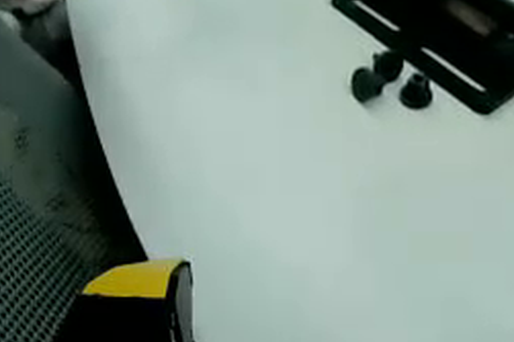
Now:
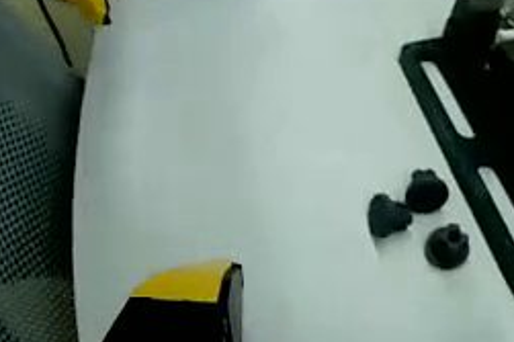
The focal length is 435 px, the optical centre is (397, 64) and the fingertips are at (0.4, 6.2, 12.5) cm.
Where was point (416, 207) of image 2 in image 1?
[385, 76]
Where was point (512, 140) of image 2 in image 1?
[433, 18]
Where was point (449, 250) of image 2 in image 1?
[420, 92]
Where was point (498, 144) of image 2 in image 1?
[422, 27]
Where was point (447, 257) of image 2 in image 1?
[419, 98]
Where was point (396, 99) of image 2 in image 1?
[337, 27]
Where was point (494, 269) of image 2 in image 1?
[453, 100]
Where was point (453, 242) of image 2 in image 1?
[421, 86]
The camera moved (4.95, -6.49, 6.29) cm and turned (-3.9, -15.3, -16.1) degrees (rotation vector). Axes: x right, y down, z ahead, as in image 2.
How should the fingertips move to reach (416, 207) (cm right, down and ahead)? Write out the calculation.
Same point in image 1: (385, 76)
Lens distortion: small
Without the rotation = (385, 76) rotated by (3.9, 15.3, 16.1) degrees = (503, 59)
Shift in y = 59 - 207 = -148 px
Pixels from centre = 59 - 64 = -5 px
Depth = (focal length × move down - pixels from centre × move ahead) / shift = (435 × (-6.49) - (-5) × 6.29) / (-148) = (-2823.15 - (-31.45)) / (-148) = -2791.7 / (-148) = 18.9 cm
Right of the camera ≈ 0.8 cm
Down from the camera ≈ 6.5 cm
From the fingertips = (right, down, depth) - fingertips = (0.8, 6.5, 18.9) - (0.4, 6.2, 12.5) = (0.4, 0.3, 6.4) cm
Between the fingers? no
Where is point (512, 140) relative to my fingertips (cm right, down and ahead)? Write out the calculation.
Same point in image 1: (433, 18)
Lens distortion: small
Without the rotation = (433, 18) rotated by (3.9, 15.3, 16.1) degrees = (572, 14)
Shift in y = 14 - 140 = -126 px
Pixels from centre = 14 - 64 = -50 px
Depth = (focal length × move down - pixels from centre × move ahead) / shift = (435 × (-6.49) - (-50) × 6.29) / (-126) = (-2823.15 - (-314.5)) / (-126) = -2508.65 / (-126) = 19.9 cm
Right of the camera ≈ 5.4 cm
Down from the camera ≈ 3.6 cm
From the fingertips = (right, down, depth) - fingertips = (5.4, 3.6, 19.9) - (0.4, 6.2, 12.5) = (5.0, -2.6, 7.4) cm
Between the fingers? no
